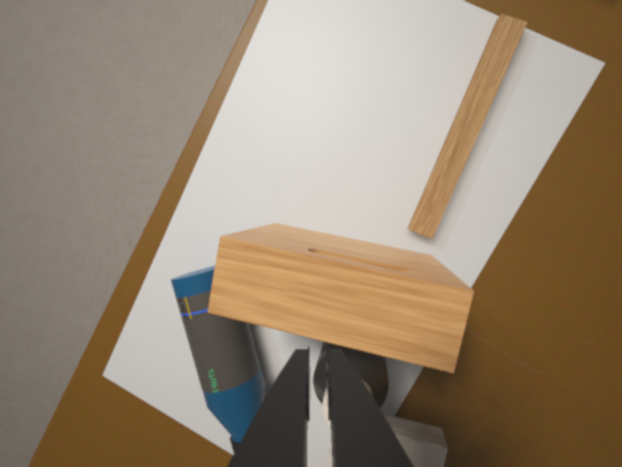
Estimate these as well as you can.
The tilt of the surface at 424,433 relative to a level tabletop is 90°.
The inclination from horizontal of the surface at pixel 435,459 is 0°.
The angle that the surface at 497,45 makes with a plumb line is 90°.
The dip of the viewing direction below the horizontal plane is 80°.
